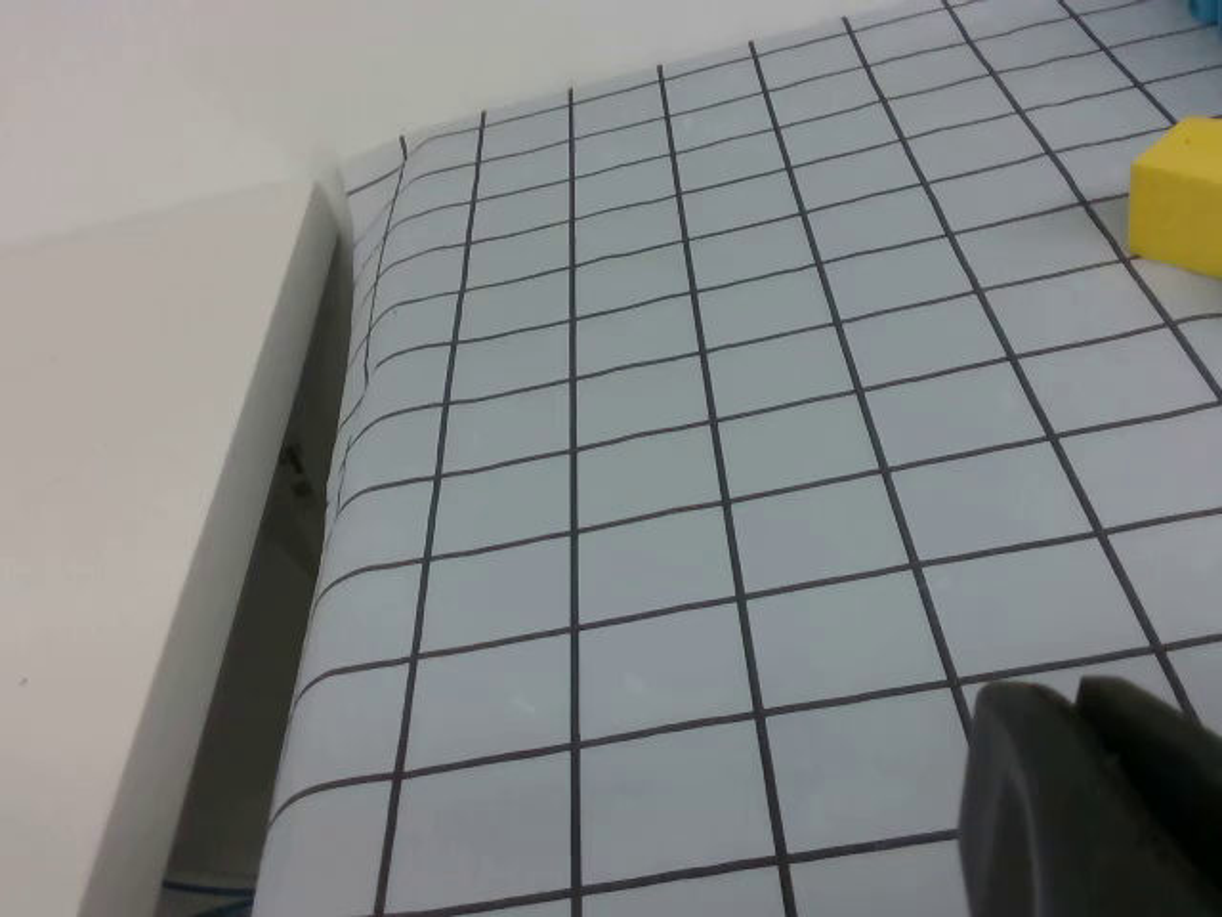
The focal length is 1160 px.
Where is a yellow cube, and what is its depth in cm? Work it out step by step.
Pixel: (1177, 172)
Endpoints: (1175, 127), (1175, 264)
Size in the image = 264 - 127 = 137 px
Real size ≈ 4.3 cm
Distance from the camera = focal length * real size / size in the image = 1160 * 4.3 / 137 = 36.4 cm
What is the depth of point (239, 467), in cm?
45.9
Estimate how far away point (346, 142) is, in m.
0.622
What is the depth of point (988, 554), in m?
0.309
